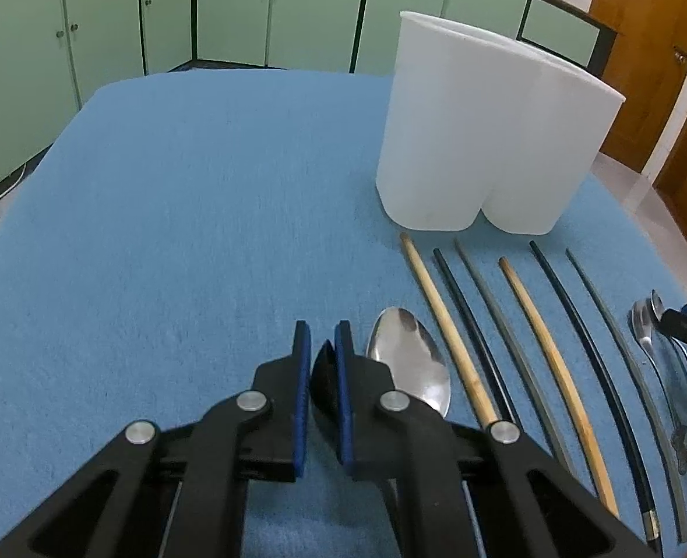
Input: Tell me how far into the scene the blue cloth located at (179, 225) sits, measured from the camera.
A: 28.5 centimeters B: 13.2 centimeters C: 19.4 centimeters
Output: C: 19.4 centimeters
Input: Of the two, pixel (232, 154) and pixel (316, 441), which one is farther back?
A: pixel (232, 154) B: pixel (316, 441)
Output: A: pixel (232, 154)
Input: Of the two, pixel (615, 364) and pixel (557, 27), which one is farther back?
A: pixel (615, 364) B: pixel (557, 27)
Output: B: pixel (557, 27)
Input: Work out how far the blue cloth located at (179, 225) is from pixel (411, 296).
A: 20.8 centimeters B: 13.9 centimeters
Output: B: 13.9 centimeters
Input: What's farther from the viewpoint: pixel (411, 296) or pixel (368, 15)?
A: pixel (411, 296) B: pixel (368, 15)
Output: B: pixel (368, 15)
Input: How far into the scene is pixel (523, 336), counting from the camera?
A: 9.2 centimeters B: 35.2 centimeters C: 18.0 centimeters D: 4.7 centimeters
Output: C: 18.0 centimeters
